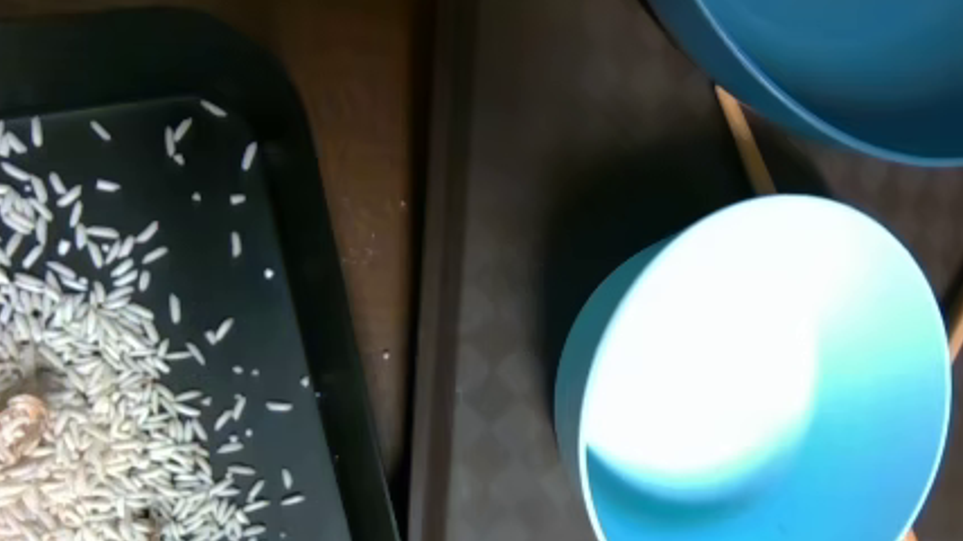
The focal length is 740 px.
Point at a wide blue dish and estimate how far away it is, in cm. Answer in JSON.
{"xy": [921, 50], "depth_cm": 24.2}
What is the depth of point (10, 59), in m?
0.15
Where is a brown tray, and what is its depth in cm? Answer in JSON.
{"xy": [580, 145], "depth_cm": 21.6}
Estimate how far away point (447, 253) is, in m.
0.21
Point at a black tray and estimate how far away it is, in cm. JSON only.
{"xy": [120, 66], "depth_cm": 16.3}
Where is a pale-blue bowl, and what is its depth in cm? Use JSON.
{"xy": [752, 391], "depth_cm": 23.8}
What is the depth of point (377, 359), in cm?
20.7
